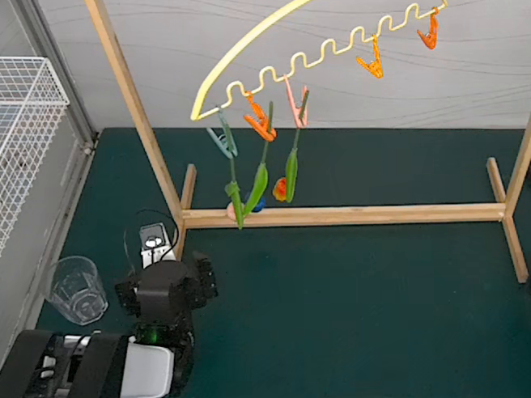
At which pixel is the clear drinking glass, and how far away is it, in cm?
(77, 291), 97.1 cm
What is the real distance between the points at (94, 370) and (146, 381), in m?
0.15
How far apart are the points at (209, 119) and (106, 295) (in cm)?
42.3
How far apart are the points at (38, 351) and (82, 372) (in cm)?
4.8
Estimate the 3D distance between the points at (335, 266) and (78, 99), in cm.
63.1
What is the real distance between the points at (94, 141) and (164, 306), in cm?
66.8
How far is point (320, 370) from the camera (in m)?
0.91
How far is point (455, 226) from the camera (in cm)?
107.5
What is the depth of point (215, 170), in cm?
117.6
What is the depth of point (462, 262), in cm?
103.5
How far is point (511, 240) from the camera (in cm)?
104.8
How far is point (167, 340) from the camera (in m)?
0.75
